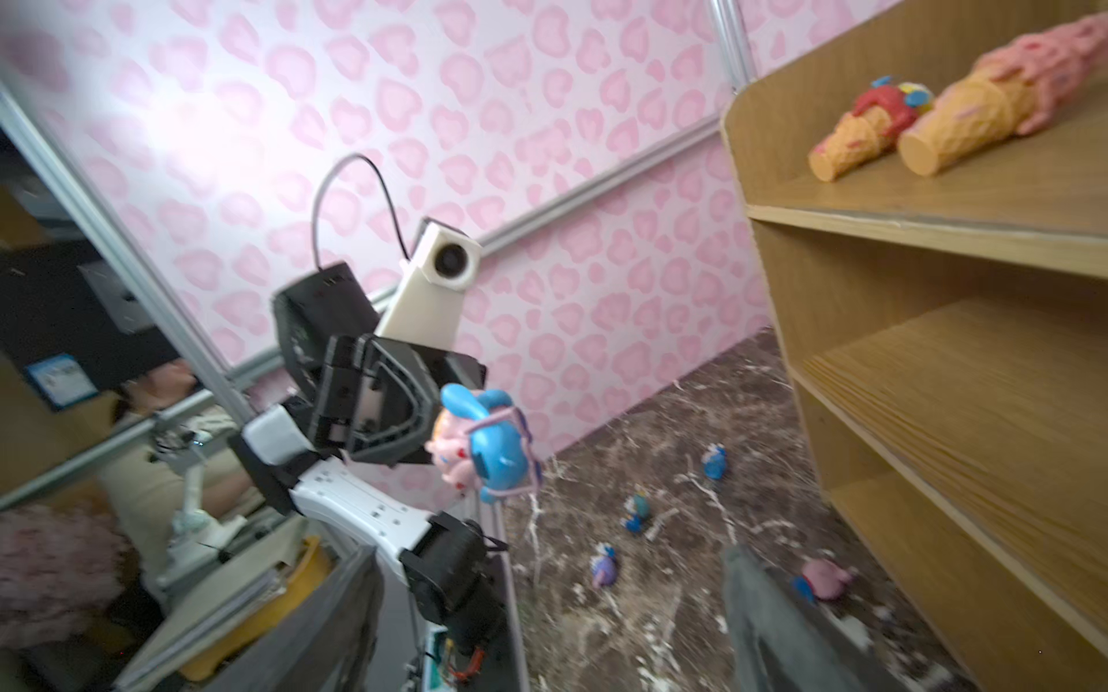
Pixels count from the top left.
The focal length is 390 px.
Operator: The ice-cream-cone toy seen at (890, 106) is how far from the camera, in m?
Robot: 0.238
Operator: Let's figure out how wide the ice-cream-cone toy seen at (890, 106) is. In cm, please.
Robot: 3.4
